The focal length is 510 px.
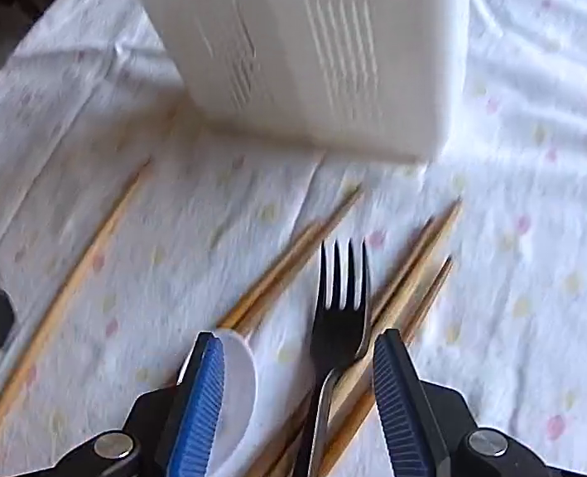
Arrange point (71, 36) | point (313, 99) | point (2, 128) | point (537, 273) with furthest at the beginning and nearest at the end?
1. point (71, 36)
2. point (2, 128)
3. point (313, 99)
4. point (537, 273)

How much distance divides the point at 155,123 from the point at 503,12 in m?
0.23

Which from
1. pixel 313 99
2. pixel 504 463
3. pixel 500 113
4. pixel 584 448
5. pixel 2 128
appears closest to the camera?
pixel 504 463

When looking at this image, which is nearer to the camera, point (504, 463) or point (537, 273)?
point (504, 463)

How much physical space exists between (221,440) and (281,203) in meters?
0.11

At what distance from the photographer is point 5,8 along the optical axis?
1922 mm

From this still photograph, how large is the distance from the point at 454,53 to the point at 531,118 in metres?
0.09

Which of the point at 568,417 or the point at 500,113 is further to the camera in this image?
the point at 500,113

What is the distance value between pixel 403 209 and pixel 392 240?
0.053ft

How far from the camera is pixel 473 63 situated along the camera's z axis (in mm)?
262

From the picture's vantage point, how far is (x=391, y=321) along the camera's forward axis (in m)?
0.21

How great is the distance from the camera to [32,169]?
30.1 centimetres

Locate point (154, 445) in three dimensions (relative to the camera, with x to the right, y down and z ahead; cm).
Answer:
(-2.4, 3.6, 8.1)

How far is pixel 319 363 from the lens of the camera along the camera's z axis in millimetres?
202

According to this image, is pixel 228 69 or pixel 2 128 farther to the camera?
pixel 2 128

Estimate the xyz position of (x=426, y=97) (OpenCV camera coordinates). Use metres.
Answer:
(0.054, -0.057, 0.195)

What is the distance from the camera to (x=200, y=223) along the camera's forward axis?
253mm

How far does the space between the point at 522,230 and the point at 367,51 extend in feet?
0.34

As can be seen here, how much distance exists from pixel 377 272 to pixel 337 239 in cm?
2.4

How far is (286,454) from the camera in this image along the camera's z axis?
189 millimetres

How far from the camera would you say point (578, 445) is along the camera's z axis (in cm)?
16.7

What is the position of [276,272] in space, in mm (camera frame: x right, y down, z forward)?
(-7, 15, 228)

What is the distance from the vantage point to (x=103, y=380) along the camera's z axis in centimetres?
22.4
